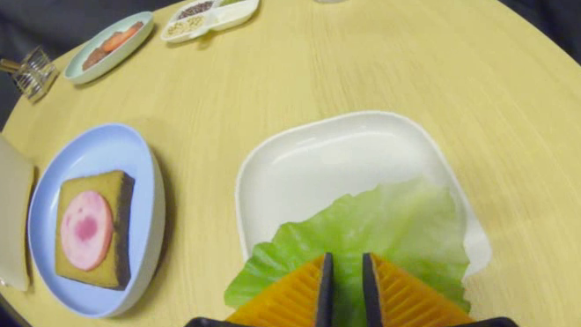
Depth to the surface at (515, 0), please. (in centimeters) Depth: 49.9 cm.
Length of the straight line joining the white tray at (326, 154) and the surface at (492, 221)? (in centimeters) The distance is about 13.2 cm.
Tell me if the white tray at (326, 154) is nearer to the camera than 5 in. No
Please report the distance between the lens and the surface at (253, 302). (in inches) Approximately 4.1 in.
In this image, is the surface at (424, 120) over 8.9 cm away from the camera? Yes
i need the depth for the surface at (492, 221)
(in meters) It's roughly 0.149 m from the lens.
